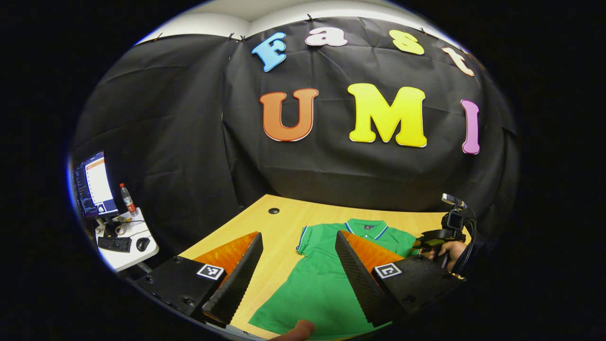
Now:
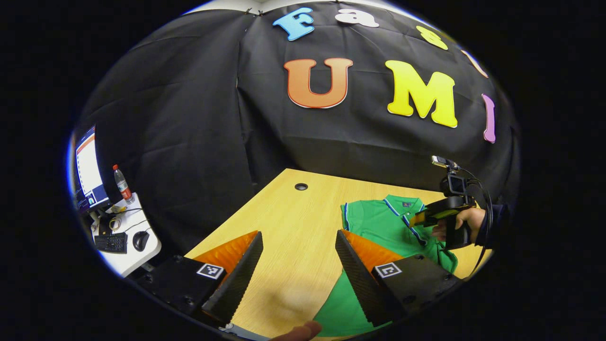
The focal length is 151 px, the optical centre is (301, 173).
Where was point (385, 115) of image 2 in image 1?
[348, 143]
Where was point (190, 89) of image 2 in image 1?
[182, 123]
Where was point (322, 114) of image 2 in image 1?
[292, 146]
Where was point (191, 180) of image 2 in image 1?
[186, 201]
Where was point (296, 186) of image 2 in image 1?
[270, 210]
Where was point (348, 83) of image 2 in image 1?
[313, 115]
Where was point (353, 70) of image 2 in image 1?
[319, 100]
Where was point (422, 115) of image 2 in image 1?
[385, 139]
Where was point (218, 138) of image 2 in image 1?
[208, 167]
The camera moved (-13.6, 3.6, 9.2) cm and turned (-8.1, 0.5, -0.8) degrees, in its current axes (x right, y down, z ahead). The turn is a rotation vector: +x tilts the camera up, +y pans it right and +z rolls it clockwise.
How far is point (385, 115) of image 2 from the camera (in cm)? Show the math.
Match in image 1: (348, 143)
Lens distortion: too large to triangulate
Depth by eye ≈ 49.1 cm
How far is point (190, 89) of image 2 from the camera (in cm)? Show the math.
Match in image 1: (182, 123)
Lens distortion: too large to triangulate
Depth by eye ≈ 42.4 cm
